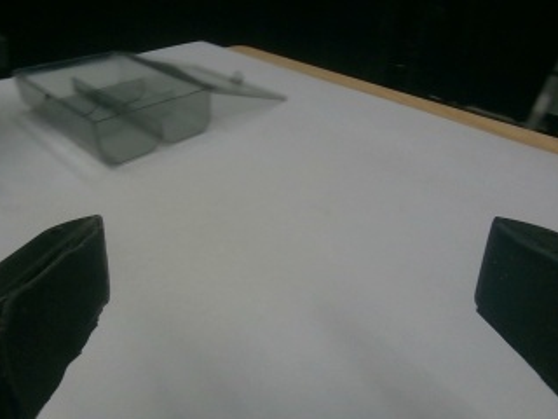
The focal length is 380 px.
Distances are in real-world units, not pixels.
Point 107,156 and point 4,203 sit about 3.3 inches from each other.
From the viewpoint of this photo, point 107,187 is 11.7 inches away.
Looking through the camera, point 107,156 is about 12.2 inches away.
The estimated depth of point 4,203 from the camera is 10.7 inches.
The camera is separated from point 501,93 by 55.9 inches.
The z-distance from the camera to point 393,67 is 57.8 inches.
